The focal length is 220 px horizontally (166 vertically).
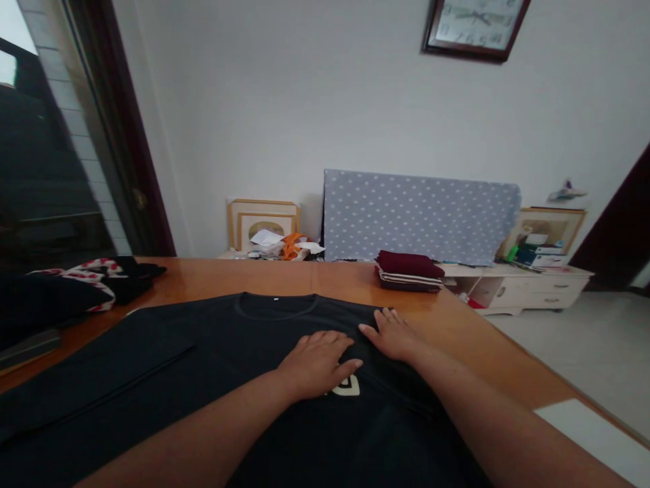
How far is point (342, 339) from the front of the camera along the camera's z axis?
38.8 cm

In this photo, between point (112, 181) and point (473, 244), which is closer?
point (112, 181)

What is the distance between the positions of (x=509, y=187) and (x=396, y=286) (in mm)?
1394

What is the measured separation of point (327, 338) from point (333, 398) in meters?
0.11

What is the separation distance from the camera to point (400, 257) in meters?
0.69

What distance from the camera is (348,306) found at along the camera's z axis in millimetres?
535

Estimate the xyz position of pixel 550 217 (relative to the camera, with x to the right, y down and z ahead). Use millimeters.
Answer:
(1956, -305, 1789)

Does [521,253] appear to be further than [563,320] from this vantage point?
No

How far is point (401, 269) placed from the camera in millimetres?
630

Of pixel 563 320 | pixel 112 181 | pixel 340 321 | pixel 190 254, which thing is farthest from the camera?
pixel 563 320

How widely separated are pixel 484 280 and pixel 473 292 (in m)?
0.20

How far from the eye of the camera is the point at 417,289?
2.144 ft

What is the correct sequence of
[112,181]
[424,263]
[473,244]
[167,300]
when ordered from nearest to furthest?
[167,300] < [424,263] < [112,181] < [473,244]

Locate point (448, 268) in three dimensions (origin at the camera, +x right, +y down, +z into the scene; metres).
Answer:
(0.920, 0.241, 1.552)

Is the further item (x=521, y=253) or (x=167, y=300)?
(x=521, y=253)

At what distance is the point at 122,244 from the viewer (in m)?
1.45

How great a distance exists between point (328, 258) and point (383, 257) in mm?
782

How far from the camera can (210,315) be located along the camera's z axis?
0.50 metres

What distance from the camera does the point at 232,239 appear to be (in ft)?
5.45

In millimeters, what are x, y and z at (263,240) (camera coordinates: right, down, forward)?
(-422, -34, 1524)

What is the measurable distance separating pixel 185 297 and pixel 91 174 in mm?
1260

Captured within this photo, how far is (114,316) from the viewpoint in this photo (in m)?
0.51

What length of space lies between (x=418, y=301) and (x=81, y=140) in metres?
1.77
